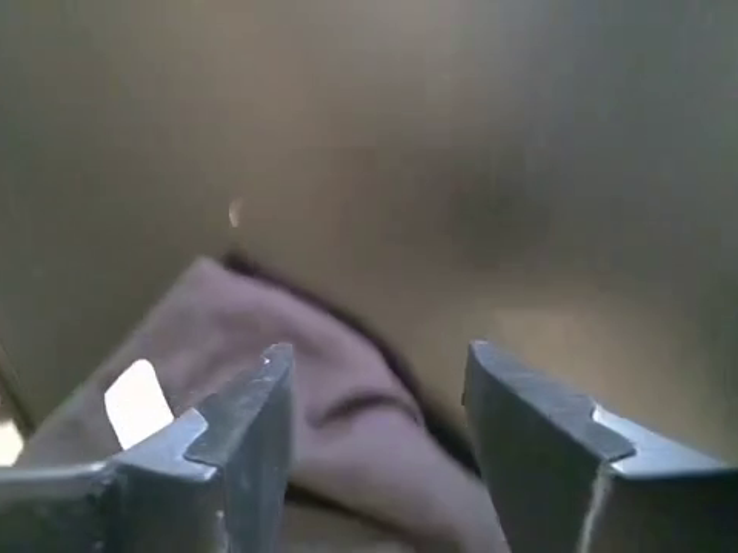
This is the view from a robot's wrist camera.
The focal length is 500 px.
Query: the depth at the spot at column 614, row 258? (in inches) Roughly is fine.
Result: 7
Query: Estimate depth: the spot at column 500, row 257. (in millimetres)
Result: 182
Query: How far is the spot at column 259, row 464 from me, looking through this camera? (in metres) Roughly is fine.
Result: 0.07
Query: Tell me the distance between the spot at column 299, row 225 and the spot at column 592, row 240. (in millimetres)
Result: 105
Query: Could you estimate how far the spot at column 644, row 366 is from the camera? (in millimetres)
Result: 182
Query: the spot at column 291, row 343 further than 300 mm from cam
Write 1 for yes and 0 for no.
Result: 0
